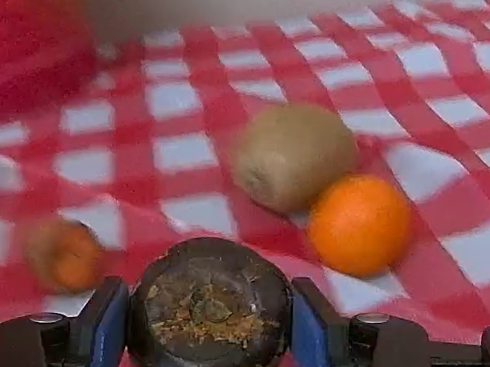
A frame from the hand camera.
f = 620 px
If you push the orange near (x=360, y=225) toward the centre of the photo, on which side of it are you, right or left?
Right.
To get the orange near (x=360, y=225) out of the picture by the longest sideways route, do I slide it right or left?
Left.
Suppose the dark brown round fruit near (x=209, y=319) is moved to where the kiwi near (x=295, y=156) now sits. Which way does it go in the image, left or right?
Right.
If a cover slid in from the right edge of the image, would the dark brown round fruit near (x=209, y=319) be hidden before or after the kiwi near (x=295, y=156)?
After.
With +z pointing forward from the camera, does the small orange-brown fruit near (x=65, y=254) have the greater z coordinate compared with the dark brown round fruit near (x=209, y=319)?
Yes.
